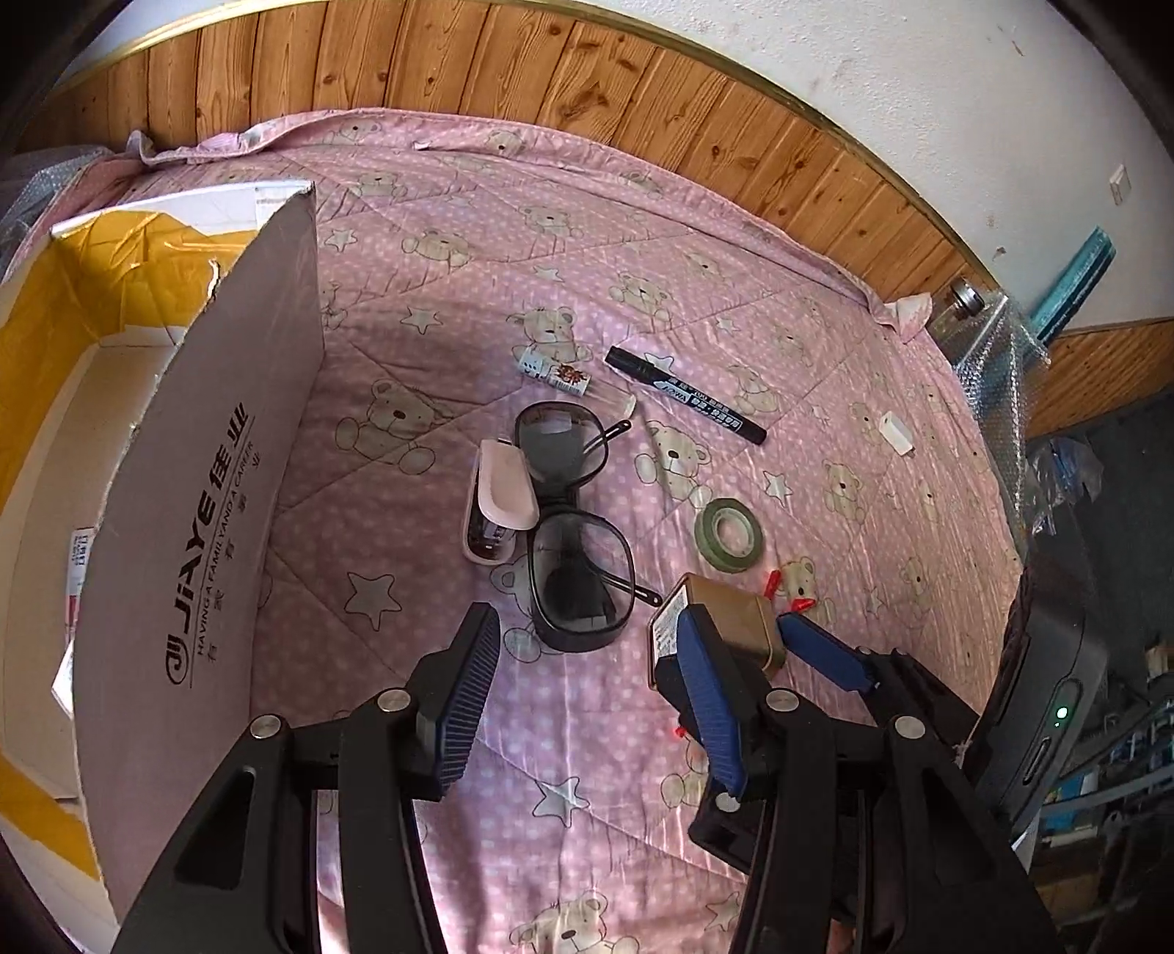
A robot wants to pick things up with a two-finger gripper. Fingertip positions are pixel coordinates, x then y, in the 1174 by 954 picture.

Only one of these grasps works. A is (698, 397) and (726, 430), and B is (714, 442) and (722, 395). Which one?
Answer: B

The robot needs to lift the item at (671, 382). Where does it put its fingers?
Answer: [[678, 417], [688, 379]]

